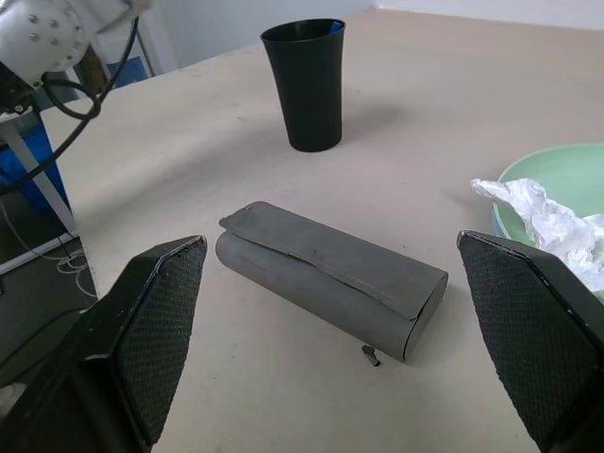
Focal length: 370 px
What distance separates point (217,152) from the camera?
A) 255 millimetres
B) 441 millimetres
Answer: B
Who's farther from the camera here, point (240,352) or point (176,181)?
A) point (240,352)
B) point (176,181)
Answer: B
Tell me the distance from the viewpoint to point (258,135).
A) 462 millimetres
B) 697 millimetres
C) 1050 millimetres
D) 1582 millimetres
Answer: A
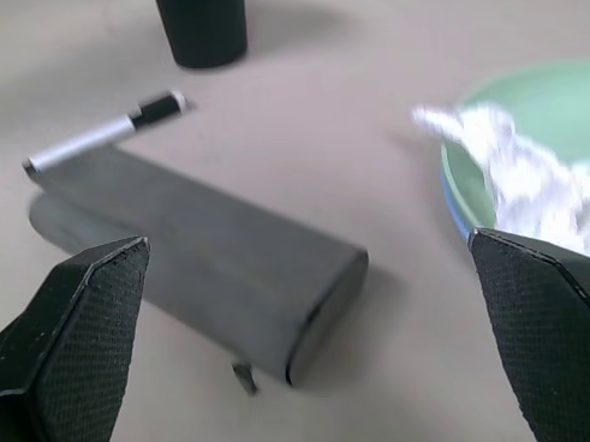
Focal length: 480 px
What distance separates point (237,42) from the camera?
A) 363 millimetres
B) 202 millimetres
C) 654 millimetres
Answer: A
Who's farther from the camera here, point (305,95) or point (171,187)?
A) point (171,187)
B) point (305,95)
Answer: B
Tell me the distance from the viewpoint to point (9,341).
A) 30 millimetres
B) 60 millimetres
Answer: B
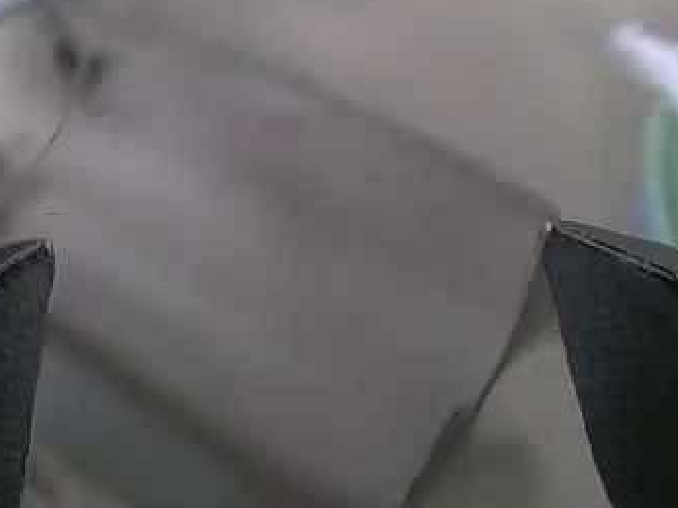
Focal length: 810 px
What distance separates point (179,58) from the camera?
A) 267 millimetres
B) 522 millimetres
Answer: A
Who's farther from the camera here, point (246,341) or point (562,316)?
A) point (562,316)
B) point (246,341)
Answer: B
Tell me the distance from the viewpoint to point (107,166).
A) 242 millimetres
B) 136 millimetres
Answer: A
